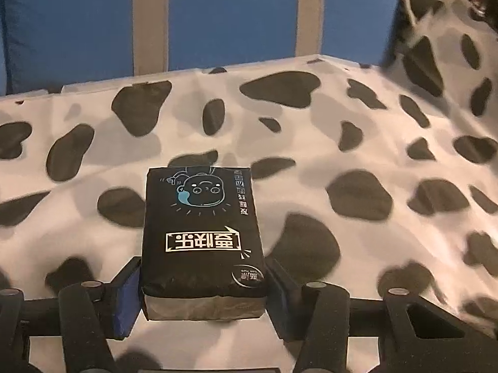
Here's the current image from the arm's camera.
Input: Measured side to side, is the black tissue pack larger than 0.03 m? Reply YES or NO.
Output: YES.
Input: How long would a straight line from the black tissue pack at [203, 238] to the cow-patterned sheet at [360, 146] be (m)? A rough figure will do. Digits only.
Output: 0.32
